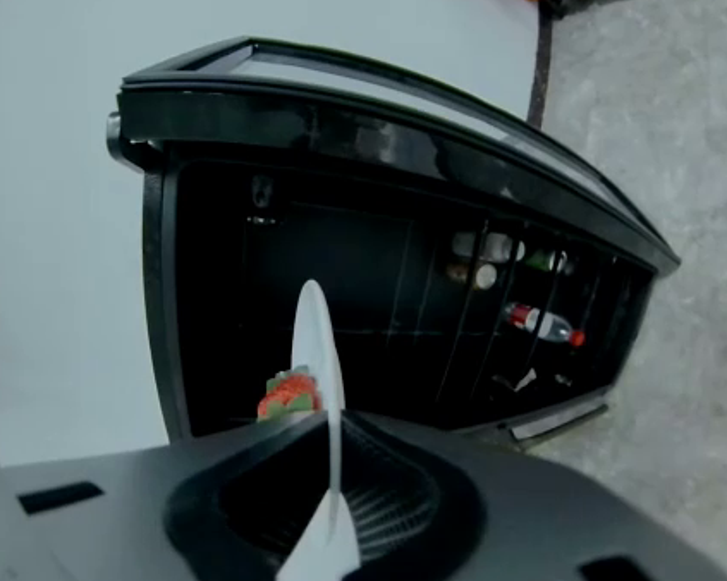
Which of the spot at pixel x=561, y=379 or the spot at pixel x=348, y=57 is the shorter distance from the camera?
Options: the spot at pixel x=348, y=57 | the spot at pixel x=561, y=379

the spot at pixel x=348, y=57

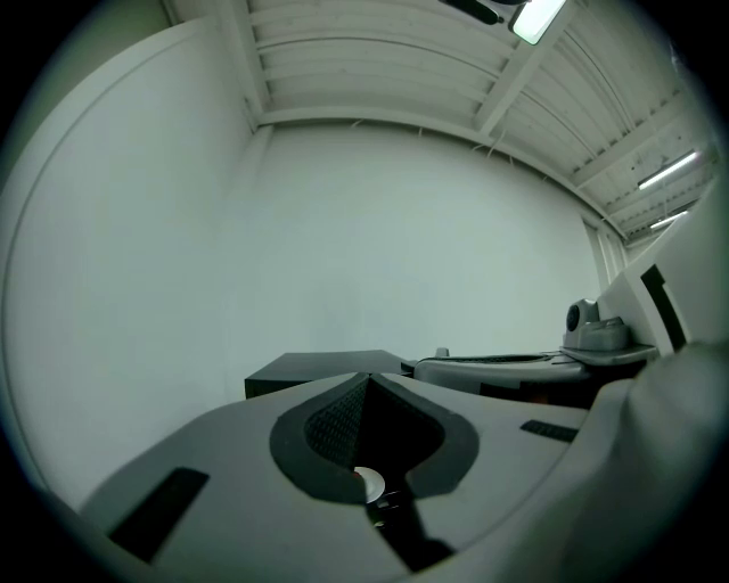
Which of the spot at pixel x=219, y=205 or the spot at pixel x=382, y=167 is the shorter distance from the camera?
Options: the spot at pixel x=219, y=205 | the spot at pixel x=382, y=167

the spot at pixel x=219, y=205

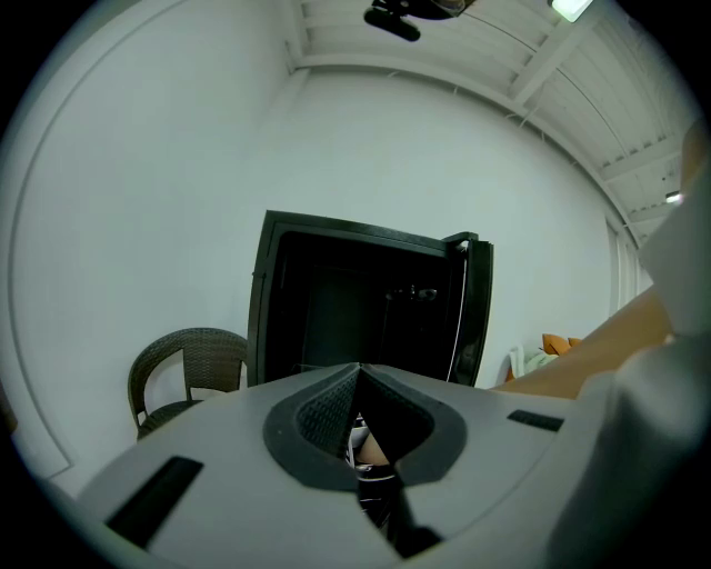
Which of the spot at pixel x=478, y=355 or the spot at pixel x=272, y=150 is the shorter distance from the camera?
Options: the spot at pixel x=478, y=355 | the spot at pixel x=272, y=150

the spot at pixel x=478, y=355

